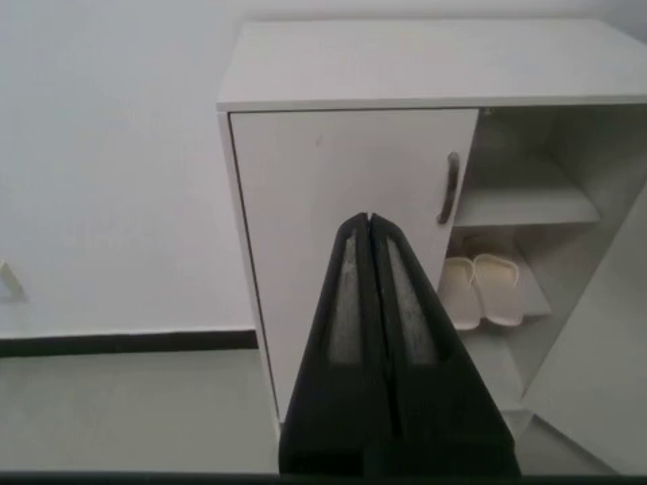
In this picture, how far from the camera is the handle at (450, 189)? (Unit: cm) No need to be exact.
41 cm.
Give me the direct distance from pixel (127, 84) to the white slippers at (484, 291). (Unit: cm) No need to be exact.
58 cm.
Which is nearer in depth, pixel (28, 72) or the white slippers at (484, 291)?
Pixel (28, 72).
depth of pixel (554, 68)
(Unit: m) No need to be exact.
0.40 m.
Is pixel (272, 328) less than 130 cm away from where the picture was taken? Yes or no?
Yes.
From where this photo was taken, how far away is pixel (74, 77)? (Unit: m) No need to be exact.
0.57 m.
